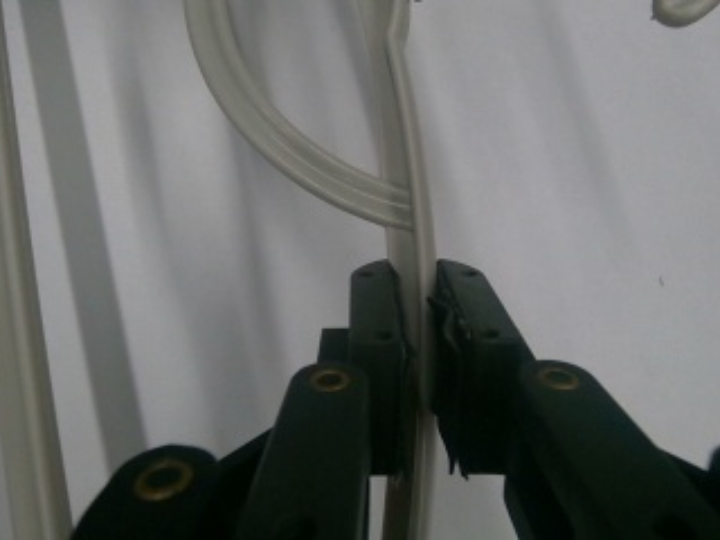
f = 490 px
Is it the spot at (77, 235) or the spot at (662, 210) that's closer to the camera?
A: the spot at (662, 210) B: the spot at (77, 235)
B
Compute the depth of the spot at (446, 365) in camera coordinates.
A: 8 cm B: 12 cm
A
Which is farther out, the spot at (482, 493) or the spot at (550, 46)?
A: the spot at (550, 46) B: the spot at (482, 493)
A
